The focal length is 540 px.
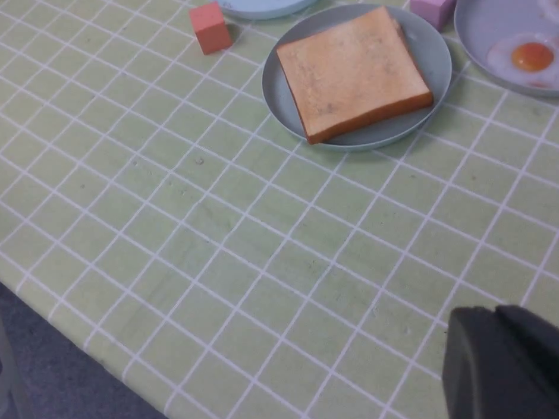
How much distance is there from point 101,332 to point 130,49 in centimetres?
34.6

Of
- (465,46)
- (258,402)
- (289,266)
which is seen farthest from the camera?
(465,46)

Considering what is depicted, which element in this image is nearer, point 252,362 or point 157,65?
point 252,362

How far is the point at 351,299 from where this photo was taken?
0.450 metres

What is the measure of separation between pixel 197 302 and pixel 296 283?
0.292ft

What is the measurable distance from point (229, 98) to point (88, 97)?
0.168 m

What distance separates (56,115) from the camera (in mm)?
610

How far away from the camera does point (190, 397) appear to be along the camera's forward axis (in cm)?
43.1

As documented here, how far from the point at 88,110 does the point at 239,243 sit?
0.255m

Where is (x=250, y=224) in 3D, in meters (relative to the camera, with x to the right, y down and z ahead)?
(-0.027, 0.014, 0.500)

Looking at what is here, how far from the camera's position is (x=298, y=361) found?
0.431 metres

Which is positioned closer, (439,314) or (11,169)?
(439,314)

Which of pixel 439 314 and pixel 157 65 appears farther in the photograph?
pixel 157 65

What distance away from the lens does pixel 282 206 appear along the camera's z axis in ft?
1.659

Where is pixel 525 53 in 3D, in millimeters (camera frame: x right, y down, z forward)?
(241, -153, 538)

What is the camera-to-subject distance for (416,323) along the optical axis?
432 mm

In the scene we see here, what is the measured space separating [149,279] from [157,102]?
0.211m

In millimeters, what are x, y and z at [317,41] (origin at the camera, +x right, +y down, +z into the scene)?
(37, -167, 540)

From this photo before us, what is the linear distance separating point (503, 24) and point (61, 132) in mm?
487

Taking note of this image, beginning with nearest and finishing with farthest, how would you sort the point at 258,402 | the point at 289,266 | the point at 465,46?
the point at 258,402, the point at 289,266, the point at 465,46

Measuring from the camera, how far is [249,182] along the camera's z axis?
524 millimetres

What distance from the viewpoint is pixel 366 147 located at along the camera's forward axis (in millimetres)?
506

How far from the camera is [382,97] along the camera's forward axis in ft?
1.629
